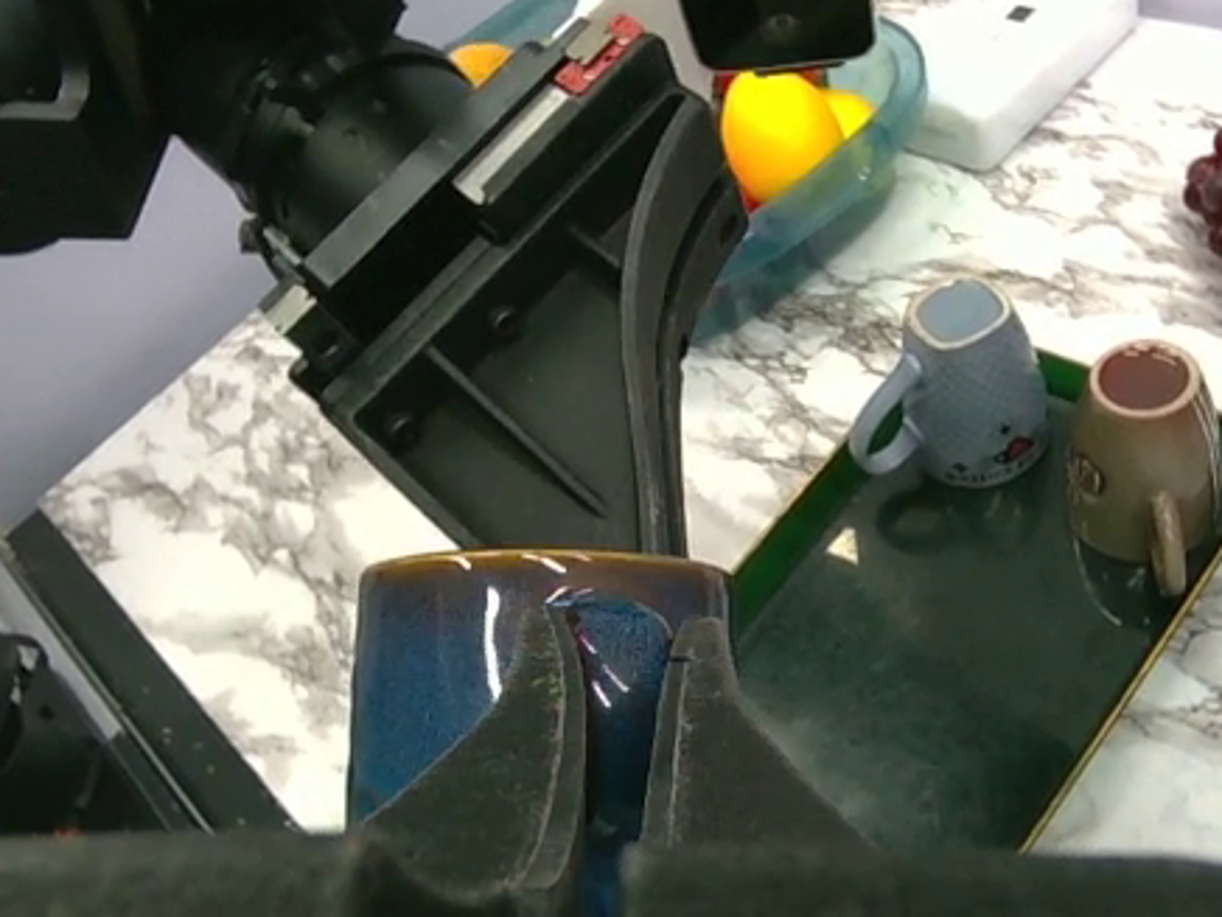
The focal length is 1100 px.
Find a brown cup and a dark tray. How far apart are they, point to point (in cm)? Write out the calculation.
Brown cup: at (1142, 466), depth ≈ 43.9 cm
Dark tray: at (943, 660), depth ≈ 49.2 cm
Gap across the image ≈ 10.9 cm
Depth gap = 49.2 - 43.9 = 5.3 cm
Straight-line distance = √(gap across the image² + depth gap²) = √(10.9² + 5.3²) = 12.1 cm
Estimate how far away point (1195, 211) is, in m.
0.583
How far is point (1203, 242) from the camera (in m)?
0.590
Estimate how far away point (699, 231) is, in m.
0.239
